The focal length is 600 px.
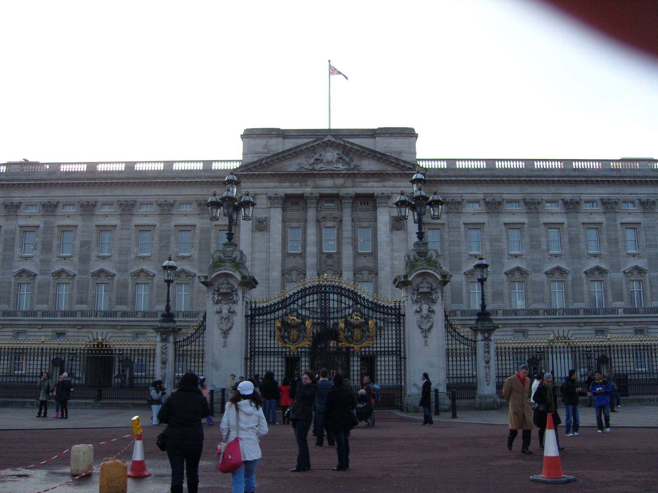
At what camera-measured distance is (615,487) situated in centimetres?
916

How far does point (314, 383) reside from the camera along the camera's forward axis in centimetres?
1263

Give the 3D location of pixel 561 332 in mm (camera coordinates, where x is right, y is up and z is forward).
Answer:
(19303, -7139, 49688)

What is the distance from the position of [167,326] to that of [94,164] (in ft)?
121

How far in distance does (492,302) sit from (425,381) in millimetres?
33917

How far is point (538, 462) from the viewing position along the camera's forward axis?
11.3 meters

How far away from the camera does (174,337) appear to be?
2255 cm

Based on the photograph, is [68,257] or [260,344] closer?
[260,344]

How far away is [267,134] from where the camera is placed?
51281 millimetres

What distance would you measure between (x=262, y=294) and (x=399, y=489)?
39571 millimetres

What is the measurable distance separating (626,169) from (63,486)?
54.6 m

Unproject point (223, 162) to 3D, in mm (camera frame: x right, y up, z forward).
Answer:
(-9460, 7505, 53781)

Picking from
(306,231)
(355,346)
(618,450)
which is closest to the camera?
(618,450)

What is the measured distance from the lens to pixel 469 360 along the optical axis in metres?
23.5

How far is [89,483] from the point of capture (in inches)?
392

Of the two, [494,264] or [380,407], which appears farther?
[494,264]

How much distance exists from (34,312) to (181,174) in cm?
1699

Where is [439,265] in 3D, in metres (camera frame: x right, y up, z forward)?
(3.84, -0.67, 20.91)

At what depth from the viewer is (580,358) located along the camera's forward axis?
114 ft

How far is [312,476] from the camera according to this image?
33.8 ft

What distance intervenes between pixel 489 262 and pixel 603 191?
40.7ft

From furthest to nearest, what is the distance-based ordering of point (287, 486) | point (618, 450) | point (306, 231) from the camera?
point (306, 231) > point (618, 450) > point (287, 486)

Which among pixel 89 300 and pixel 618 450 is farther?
pixel 89 300
